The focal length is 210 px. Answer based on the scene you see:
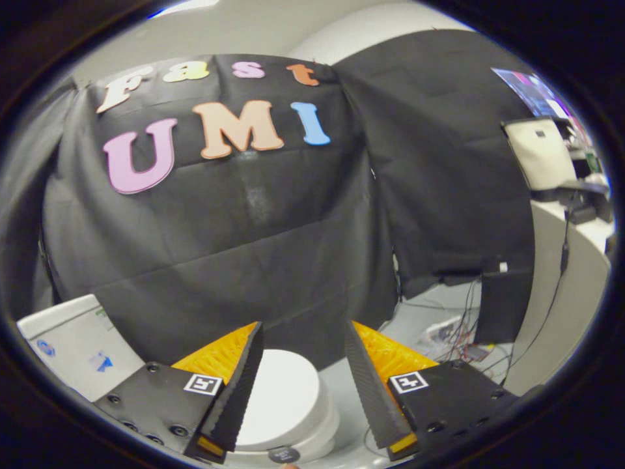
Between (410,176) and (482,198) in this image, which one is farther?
(410,176)

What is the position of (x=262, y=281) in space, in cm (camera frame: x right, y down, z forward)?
(-18.3, 19.6, 74.4)

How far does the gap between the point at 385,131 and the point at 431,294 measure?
109.6cm

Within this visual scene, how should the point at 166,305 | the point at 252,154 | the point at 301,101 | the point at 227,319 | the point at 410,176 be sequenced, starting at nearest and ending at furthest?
1. the point at 166,305
2. the point at 227,319
3. the point at 252,154
4. the point at 301,101
5. the point at 410,176

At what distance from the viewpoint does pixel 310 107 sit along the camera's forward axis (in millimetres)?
917

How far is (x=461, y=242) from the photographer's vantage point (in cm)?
98.9

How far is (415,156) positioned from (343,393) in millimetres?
1303

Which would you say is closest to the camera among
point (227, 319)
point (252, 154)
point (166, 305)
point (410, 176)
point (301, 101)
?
point (166, 305)

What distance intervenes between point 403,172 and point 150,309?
138.7 cm

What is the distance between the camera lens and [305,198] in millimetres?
870

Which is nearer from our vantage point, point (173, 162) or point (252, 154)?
point (173, 162)

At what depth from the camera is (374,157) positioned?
45.85 inches

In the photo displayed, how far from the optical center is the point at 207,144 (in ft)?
2.145

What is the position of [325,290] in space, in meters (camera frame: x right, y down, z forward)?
(0.057, 0.269, 0.872)

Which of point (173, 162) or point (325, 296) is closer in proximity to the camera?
point (173, 162)

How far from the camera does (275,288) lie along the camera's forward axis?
2.505ft

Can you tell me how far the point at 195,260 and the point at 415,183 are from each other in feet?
3.741

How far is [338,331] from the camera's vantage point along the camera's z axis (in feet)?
2.860

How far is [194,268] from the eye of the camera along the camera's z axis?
24.81 inches

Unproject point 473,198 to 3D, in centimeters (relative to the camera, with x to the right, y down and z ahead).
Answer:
(84.8, -22.9, 87.4)

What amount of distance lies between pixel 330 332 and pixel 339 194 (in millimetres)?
725

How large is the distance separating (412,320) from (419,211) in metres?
0.676

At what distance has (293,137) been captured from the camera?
0.857m
